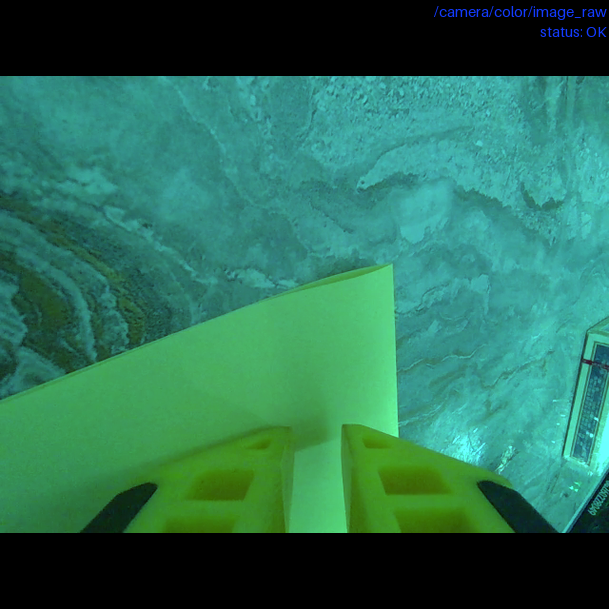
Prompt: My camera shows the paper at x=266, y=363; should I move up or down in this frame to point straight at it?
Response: up

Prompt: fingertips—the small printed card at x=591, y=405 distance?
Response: roughly 21.3cm

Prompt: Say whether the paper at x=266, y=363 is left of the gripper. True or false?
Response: true

